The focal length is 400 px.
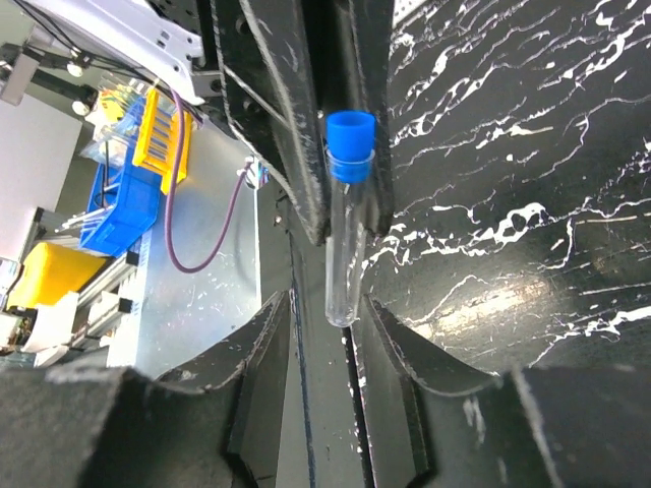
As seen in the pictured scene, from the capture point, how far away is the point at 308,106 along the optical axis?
0.375 ft

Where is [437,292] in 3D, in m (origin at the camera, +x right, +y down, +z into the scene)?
(0.095, 0.038, 0.349)

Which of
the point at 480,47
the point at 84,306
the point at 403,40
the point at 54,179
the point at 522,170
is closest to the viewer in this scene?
the point at 522,170

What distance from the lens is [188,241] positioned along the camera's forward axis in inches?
27.69

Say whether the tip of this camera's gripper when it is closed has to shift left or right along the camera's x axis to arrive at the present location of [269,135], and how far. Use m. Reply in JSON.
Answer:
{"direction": "left", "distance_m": 0.021}

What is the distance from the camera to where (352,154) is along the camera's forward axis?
0.337ft

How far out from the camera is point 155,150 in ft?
2.680

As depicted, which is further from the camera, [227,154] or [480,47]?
[227,154]

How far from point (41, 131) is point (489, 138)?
2681mm

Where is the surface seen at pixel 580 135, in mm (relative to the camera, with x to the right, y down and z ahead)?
(197, -89, 310)

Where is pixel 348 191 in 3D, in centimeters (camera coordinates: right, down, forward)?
(0.5, -1.6, 11.2)

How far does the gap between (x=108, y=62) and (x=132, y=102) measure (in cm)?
17.7

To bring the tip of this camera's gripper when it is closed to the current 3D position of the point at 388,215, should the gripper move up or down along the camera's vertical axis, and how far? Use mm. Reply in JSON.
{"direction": "up", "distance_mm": 29}

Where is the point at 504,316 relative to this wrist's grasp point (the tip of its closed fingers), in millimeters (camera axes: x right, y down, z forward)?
(136, 33, 155)

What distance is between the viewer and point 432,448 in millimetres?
56

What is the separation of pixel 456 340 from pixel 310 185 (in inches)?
9.94

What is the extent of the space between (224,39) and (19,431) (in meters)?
0.138

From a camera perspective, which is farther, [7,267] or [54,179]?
[54,179]

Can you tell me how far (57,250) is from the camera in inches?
66.48

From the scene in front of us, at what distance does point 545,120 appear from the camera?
33.4cm

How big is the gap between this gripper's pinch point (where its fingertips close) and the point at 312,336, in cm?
29.0

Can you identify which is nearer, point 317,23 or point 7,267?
point 317,23

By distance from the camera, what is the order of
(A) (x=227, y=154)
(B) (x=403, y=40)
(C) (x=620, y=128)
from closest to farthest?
(C) (x=620, y=128)
(B) (x=403, y=40)
(A) (x=227, y=154)

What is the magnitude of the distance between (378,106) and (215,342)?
1.615ft

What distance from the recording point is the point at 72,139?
2.402 m

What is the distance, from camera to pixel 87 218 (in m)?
0.876

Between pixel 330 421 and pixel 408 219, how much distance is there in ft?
0.688
